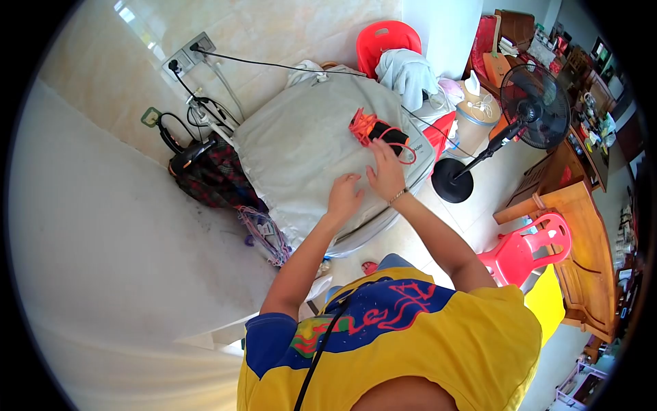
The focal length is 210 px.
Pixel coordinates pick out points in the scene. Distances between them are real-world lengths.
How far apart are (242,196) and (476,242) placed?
63.85 inches

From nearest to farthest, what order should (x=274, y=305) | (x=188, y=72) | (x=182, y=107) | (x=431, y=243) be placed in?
1. (x=274, y=305)
2. (x=431, y=243)
3. (x=188, y=72)
4. (x=182, y=107)

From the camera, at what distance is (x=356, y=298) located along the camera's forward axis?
0.397m

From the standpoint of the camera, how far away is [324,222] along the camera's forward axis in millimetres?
443

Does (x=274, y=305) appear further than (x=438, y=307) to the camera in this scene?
Yes

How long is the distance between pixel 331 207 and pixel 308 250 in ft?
0.378

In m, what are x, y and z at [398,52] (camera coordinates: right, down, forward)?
(0.240, -0.552, 0.560)

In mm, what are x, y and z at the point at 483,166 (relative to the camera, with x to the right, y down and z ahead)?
(1243, -343, 1345)

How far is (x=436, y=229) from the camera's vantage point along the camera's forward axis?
0.405 metres

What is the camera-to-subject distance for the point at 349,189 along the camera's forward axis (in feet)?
1.553

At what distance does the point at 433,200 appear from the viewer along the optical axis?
4.701 ft

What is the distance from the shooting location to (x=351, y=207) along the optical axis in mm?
475

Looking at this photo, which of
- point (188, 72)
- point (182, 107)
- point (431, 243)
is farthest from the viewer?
point (182, 107)

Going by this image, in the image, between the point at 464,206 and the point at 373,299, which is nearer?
the point at 373,299

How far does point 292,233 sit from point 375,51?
80.5cm

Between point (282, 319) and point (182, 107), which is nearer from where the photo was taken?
point (282, 319)

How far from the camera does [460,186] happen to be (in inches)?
53.07

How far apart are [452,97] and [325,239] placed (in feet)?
3.768

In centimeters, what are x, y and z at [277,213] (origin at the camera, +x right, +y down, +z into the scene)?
(-15.9, 1.3, 61.2)

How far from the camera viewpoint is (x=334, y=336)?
0.257 metres

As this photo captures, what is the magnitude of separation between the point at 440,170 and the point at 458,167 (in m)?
0.145

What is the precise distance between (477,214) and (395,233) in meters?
0.689

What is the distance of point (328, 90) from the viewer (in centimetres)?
67.3
